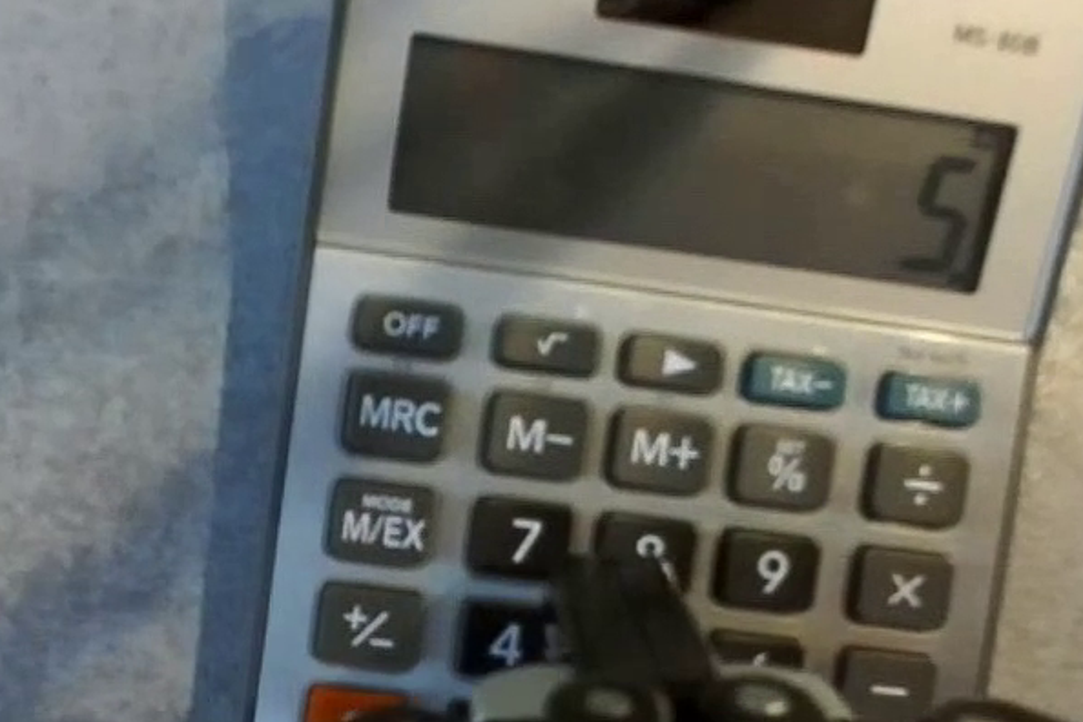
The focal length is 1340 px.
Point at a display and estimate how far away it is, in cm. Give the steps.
Position in the image: (569, 148)
Endpoints: (399, 122), (996, 209)
Size in the image = √((996 - 399)² + (209 - 122)²) = 603 px
Real size ≈ 8.1 cm
Depth = focal length × real size / size in the image = 1340 × 8.1 / 603 = 18.0 cm
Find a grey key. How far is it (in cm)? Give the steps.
Position in the image: (903, 580)
Endpoints: (854, 583), (948, 596)
Size in the image = √((948 - 854)² + (596 - 583)²) = 95 px
Real size ≈ 1.4 cm
Depth = focal length × real size / size in the image = 1340 × 1.4 / 95 = 19.7 cm
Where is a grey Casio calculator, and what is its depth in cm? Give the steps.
Position in the image: (715, 112)
Endpoints: (305, 298), (1029, 385)
Size in the image = √((1029 - 305)² + (385 - 298)²) = 729 px
Real size ≈ 10.0 cm
Depth = focal length × real size / size in the image = 1340 × 10.0 / 729 = 18.4 cm
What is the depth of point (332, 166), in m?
0.174
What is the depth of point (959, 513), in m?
0.184
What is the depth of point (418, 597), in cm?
18.0
